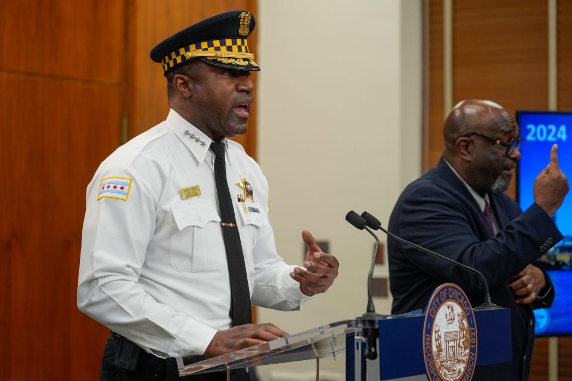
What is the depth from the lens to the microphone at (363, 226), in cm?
680.2
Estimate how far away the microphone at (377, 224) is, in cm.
680.0
